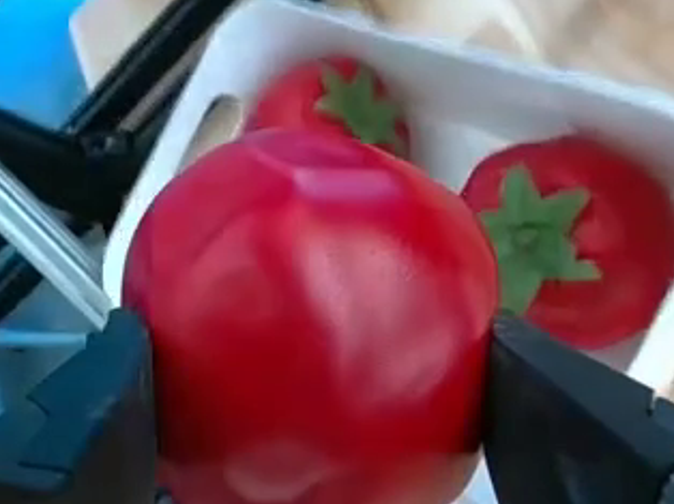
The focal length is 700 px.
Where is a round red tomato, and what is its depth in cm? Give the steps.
Position in the image: (312, 264)
Endpoints: (149, 327), (486, 363)
Size in pixels = √((486 - 149)² + (363 - 327)²) = 339 px
Real size ≈ 4.7 cm
Depth = focal length × real size / size in pixels = 700 × 4.7 / 339 = 9.7 cm
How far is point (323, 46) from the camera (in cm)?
27.0
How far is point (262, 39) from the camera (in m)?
0.278
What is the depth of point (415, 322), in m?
0.091
